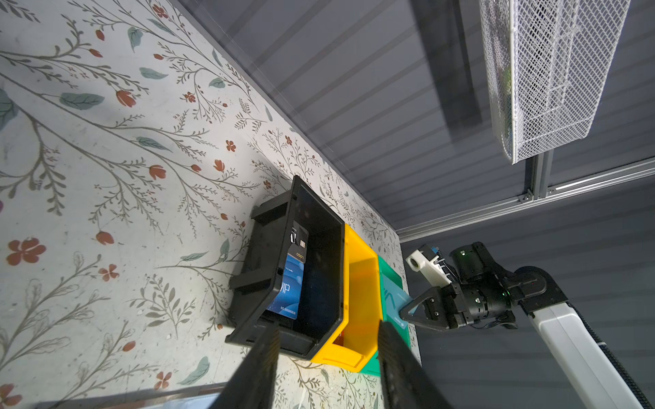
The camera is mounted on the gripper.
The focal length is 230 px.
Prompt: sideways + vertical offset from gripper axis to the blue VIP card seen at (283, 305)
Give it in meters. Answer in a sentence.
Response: To line the gripper up with the blue VIP card seen at (283, 305) in its own frame, it should move 0.055 meters left and 0.149 meters down.

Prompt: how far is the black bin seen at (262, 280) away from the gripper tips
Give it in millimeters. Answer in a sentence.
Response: The black bin seen at (262, 280) lies roughly 145 millimeters from the fingertips.

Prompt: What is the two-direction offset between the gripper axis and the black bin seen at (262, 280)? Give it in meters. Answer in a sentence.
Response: The alignment correction needed for the black bin seen at (262, 280) in the gripper frame is 0.063 meters left and 0.076 meters down.

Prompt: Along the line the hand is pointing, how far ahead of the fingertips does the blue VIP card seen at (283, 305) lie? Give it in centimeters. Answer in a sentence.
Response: In the pointing direction, the distance still to close between the jaws and the blue VIP card seen at (283, 305) is 14.2 centimeters.

